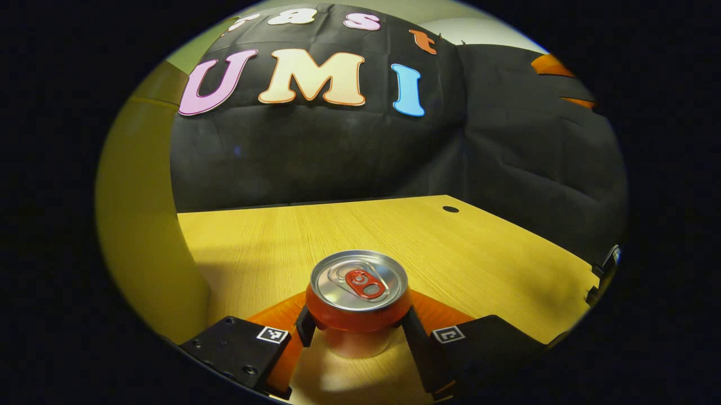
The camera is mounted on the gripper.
Query: Depth of the point at (368, 196) from the viewer?
Result: 0.648 meters
Query: please estimate depth for the point at (437, 86)
Result: 0.559 meters
Query: Give the pixel coordinates of the bare wooden desktop.
Result: (439, 247)
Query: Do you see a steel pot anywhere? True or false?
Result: False
